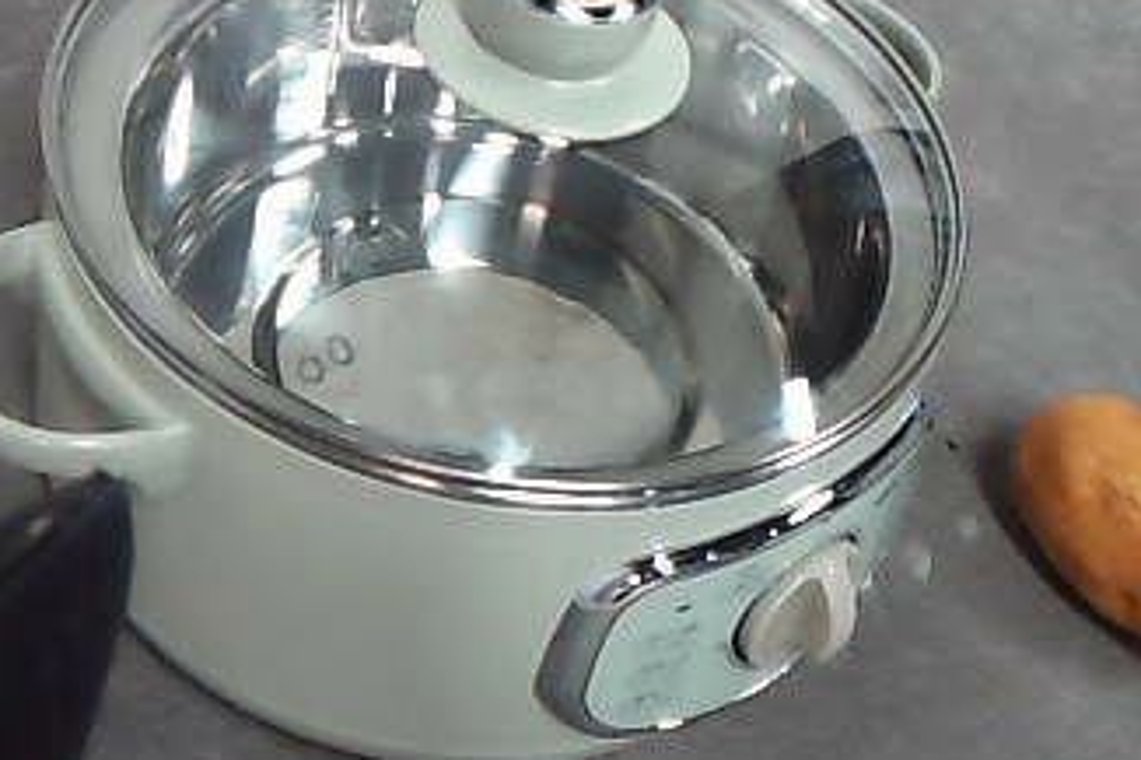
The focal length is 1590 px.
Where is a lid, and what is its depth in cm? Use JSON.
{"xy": [505, 173], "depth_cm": 52.8}
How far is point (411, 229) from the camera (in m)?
0.531
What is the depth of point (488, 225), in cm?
53.7
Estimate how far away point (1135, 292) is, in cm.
63.5
